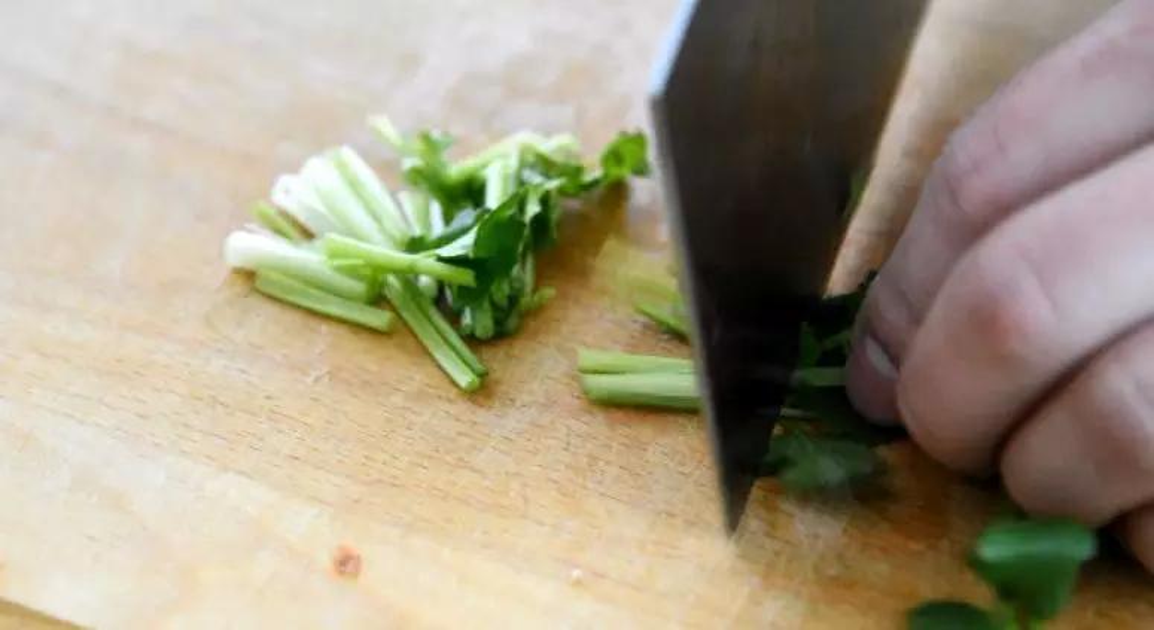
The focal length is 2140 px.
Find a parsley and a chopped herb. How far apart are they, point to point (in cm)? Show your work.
Parsley: pixel (425, 236), depth ≈ 36.5 cm
Chopped herb: pixel (393, 259), depth ≈ 35.6 cm
Difference in the image plane ≈ 0.6 cm
Depth difference = 36.5 − 35.6 = 0.9 cm
Straight-line distance = √(difference in the image plane² + depth difference²) = √(0.6² + 0.9²) = 1.1 cm
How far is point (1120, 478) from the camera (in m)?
0.30
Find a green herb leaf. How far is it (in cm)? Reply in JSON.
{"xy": [1034, 562], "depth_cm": 30.1}
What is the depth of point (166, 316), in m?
0.36
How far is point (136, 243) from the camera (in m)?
0.37
